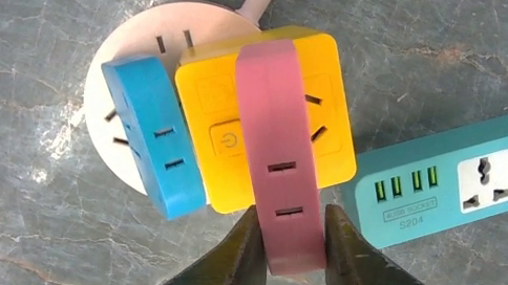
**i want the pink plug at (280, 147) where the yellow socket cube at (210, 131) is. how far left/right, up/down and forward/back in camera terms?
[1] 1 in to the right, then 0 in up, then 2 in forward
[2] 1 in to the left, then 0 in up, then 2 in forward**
2

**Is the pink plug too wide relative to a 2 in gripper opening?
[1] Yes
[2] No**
2

